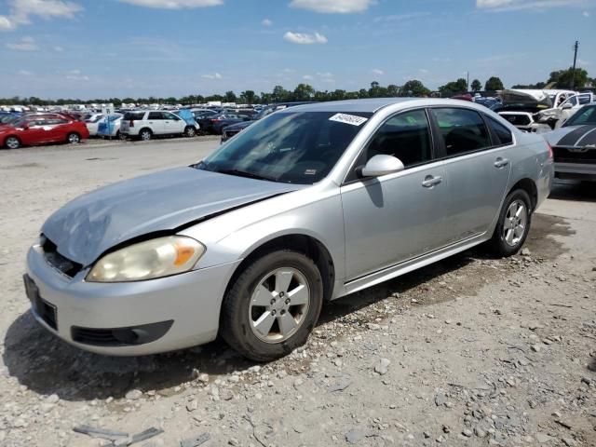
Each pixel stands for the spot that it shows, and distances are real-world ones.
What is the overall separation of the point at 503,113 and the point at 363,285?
13566 millimetres

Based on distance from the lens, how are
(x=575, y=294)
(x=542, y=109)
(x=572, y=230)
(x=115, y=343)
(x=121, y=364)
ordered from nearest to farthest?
(x=115, y=343) → (x=121, y=364) → (x=575, y=294) → (x=572, y=230) → (x=542, y=109)

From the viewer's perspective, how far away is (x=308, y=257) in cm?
318

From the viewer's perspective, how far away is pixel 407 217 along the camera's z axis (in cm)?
368

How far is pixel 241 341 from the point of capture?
2881 millimetres

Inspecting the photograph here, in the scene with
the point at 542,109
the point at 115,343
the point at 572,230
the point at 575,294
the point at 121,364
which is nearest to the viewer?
the point at 115,343

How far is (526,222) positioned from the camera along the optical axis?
5059 millimetres

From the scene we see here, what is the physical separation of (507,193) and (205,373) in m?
3.28

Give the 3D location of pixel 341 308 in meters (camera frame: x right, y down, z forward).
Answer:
(0.34, 0.68, 3.90)

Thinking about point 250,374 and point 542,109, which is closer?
point 250,374

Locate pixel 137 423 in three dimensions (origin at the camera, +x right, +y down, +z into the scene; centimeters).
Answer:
(-84, 105, 258)

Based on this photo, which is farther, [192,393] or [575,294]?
[575,294]

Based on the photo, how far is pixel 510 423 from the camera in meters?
2.53

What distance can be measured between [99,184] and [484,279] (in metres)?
8.37

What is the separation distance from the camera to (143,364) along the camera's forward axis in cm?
314

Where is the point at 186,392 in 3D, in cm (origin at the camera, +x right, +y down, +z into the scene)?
(-65, 98, 284)

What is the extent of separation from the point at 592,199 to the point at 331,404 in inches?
274

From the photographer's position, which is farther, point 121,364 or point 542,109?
point 542,109

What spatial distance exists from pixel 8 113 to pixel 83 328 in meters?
36.8

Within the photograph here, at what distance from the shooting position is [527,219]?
16.6 ft

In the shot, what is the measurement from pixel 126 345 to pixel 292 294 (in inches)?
40.2

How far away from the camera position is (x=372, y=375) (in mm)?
2980

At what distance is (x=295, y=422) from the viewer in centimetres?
257
